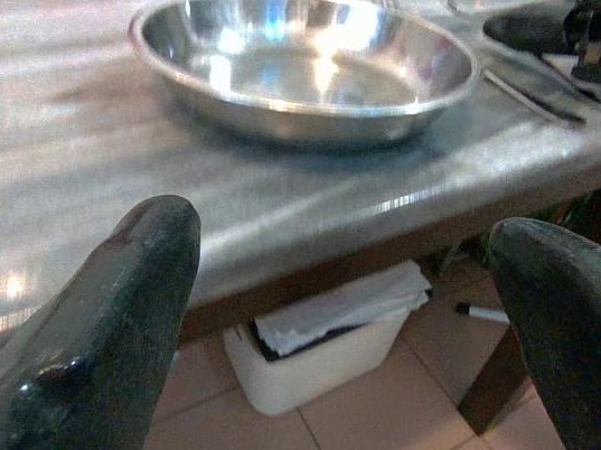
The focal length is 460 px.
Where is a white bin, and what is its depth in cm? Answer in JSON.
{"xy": [321, 334], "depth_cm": 67.4}
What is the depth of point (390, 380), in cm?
90.3
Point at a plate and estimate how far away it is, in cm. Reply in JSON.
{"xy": [304, 64], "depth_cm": 23.9}
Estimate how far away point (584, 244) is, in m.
0.078
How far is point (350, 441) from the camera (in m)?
0.804
